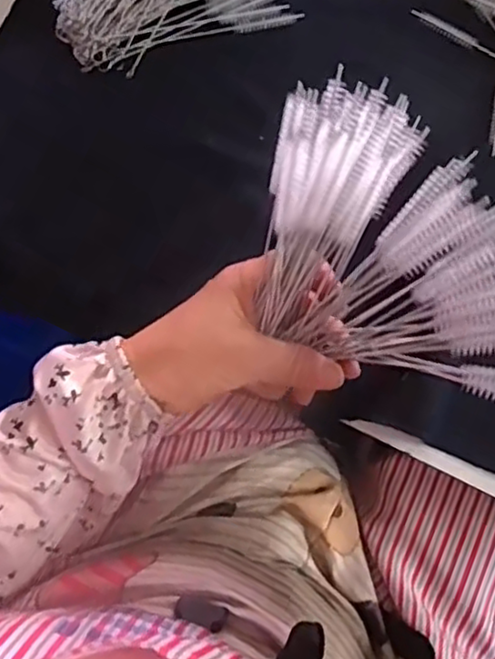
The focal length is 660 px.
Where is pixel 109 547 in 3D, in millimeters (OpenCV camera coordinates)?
(-94, 147, 485)

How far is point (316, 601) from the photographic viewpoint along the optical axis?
1.559 feet

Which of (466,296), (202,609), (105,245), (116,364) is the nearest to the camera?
(466,296)

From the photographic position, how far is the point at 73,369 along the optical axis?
0.346 metres

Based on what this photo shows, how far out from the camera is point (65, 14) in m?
0.469

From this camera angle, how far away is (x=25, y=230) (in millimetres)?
466

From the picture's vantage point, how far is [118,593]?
439 mm

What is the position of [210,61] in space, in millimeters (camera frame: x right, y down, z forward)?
(-28, -203, 481)

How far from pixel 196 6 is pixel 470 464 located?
1.270 feet

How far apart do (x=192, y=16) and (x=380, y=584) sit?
44.7 centimetres

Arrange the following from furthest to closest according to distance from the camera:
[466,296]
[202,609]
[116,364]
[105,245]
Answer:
1. [105,245]
2. [202,609]
3. [116,364]
4. [466,296]

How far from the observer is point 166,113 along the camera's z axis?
18.74 inches

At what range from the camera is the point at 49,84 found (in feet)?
1.586

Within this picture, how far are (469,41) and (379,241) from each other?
0.247m

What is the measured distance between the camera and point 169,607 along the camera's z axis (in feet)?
1.366

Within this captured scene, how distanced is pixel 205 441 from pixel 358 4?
349 millimetres

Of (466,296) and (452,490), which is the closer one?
(466,296)

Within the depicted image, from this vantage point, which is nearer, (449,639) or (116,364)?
(116,364)

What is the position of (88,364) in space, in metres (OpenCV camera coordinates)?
(-0.080, 0.016, 0.348)

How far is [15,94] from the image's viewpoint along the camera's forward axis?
0.487m

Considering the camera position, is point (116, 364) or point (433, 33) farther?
point (433, 33)

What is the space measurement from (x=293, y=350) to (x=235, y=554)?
19.5 centimetres

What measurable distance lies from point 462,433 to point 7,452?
27.9cm
